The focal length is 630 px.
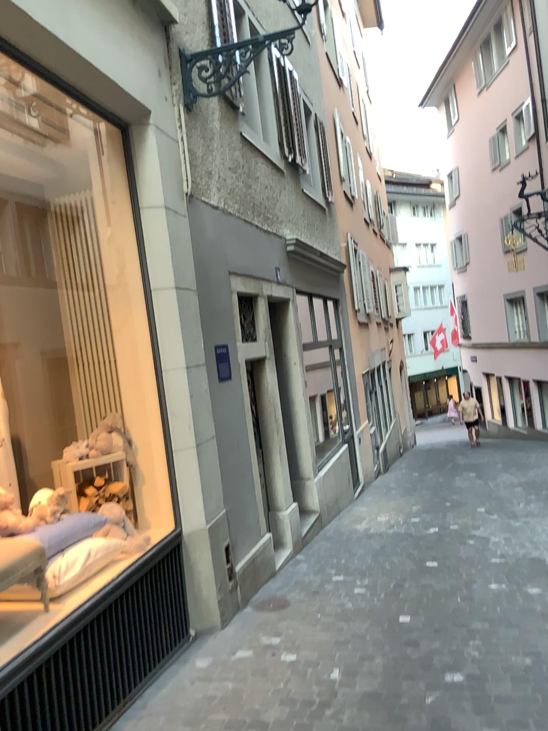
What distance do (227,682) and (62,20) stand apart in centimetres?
350

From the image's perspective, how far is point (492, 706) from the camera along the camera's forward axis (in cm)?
291

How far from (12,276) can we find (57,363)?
2.34 ft

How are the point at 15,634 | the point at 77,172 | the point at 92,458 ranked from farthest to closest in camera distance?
the point at 77,172, the point at 92,458, the point at 15,634

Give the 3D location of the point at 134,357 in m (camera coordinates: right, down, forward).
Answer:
(-0.91, -0.05, 4.15)

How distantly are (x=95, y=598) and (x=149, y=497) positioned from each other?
3.75 ft

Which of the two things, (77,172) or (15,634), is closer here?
(15,634)

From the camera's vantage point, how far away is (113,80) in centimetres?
364

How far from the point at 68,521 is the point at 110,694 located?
878mm

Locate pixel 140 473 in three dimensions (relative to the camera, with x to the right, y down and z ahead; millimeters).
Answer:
(-880, 712, 4175)

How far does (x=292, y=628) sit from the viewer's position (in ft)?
13.2

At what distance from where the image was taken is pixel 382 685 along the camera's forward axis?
318cm

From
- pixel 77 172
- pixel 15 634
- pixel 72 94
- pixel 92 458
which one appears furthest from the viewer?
pixel 77 172

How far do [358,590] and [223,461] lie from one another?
1363 millimetres

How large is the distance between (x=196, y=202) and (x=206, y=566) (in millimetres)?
2595

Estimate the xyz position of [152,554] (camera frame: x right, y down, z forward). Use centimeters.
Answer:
(-70, 109, 367)

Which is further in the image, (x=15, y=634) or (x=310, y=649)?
(x=310, y=649)

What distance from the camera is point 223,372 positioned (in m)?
4.86

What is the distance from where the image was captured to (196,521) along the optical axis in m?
4.17

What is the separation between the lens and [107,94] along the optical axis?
12.0ft

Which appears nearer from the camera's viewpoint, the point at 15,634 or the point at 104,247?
the point at 15,634

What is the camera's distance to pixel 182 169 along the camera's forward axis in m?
4.55

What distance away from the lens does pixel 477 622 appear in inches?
153
